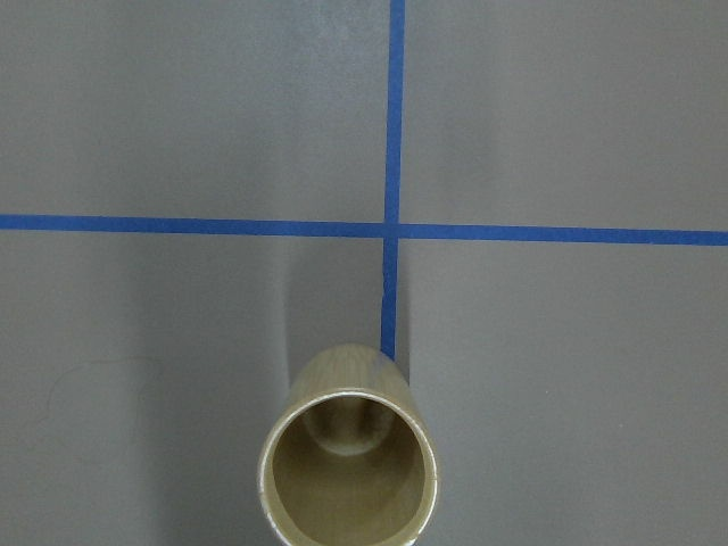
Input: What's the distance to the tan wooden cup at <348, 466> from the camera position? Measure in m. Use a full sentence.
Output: The camera sees the tan wooden cup at <348, 466> at a depth of 0.332 metres.
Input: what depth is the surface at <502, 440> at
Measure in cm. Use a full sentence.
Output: The surface at <502, 440> lies at roughly 36.6 centimetres from the camera.
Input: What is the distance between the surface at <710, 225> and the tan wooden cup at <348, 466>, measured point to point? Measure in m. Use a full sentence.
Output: As the crow flies, the surface at <710, 225> to the tan wooden cup at <348, 466> is 0.298 metres.
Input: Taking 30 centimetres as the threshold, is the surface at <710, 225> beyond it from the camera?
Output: yes
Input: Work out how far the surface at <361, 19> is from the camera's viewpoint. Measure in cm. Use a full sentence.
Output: Measured from the camera, the surface at <361, 19> is 35.4 centimetres away.
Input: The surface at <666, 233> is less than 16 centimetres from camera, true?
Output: no
